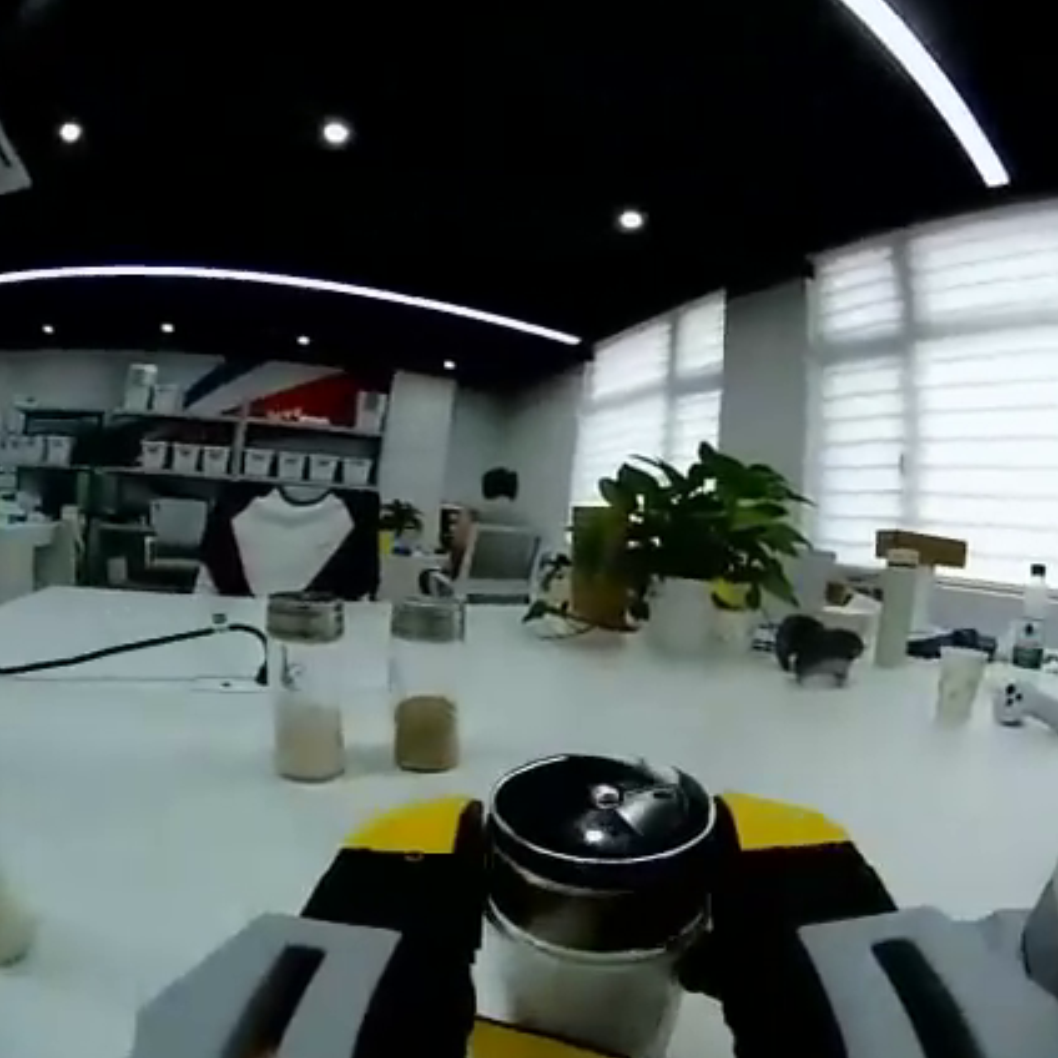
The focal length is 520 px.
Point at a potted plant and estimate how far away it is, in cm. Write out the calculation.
Location: (702, 525)
Edges: (627, 568), (790, 520)
Apparent size = √((790 − 627)² + (568 − 520)²) = 170 px
Physical size ≈ 28.7 cm
Distance from the camera = focal length × physical size / apparent size = 520 × 28.7 / 170 = 87.8 cm
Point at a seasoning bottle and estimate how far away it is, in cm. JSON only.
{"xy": [425, 625], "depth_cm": 33.6}
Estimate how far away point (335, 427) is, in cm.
436.5
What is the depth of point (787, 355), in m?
2.547
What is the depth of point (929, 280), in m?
1.828
